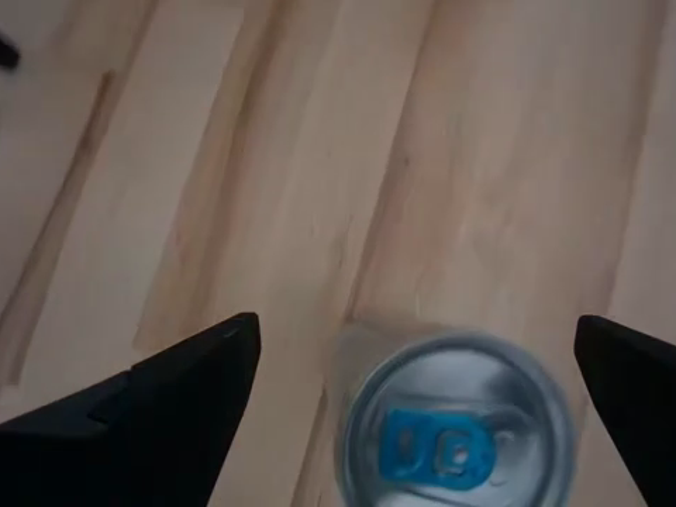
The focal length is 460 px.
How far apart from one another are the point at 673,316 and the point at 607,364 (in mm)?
203

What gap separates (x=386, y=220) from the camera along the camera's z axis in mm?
235

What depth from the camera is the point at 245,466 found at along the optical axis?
0.721ft

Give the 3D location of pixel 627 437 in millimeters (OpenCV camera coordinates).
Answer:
(56, 36, 83)

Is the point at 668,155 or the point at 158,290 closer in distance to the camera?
the point at 158,290

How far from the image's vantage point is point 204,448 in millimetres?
83

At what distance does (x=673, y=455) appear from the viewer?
71 mm

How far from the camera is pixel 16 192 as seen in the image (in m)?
0.227

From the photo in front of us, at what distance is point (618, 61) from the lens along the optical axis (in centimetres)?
25.2

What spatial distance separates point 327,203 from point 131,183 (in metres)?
0.095

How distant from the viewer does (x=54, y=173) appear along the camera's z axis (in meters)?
0.229

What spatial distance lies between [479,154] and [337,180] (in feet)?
0.259

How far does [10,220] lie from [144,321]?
0.253ft

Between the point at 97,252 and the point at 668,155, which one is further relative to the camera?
the point at 668,155

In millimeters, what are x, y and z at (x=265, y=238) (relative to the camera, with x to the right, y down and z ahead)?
(-35, -7, 231)

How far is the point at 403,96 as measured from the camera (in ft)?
0.795
